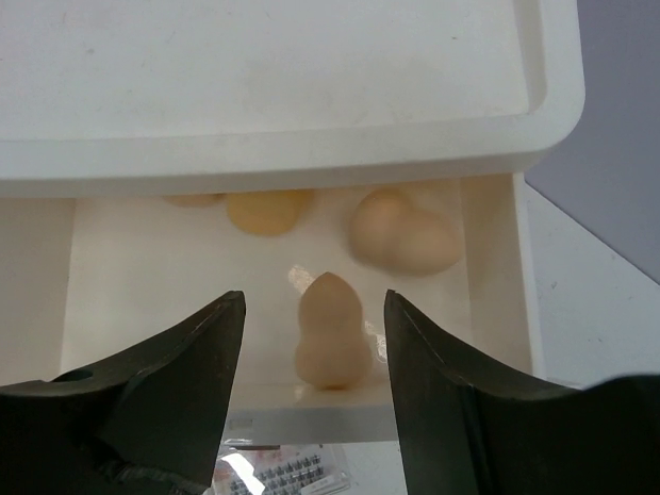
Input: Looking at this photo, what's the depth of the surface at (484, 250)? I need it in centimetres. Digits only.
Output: 21.0
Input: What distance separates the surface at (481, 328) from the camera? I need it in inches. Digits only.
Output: 8.4
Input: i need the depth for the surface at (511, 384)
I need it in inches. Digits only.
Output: 2.7
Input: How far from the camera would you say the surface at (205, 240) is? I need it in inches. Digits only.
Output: 9.5
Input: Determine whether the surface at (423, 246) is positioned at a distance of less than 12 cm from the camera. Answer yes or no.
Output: No.
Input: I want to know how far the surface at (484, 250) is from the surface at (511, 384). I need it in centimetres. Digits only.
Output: 15.0
